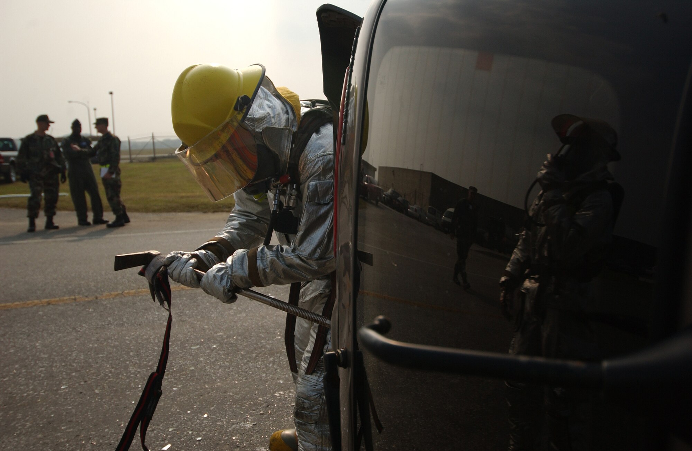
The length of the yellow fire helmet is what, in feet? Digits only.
1.2
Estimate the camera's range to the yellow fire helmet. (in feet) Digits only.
7.0
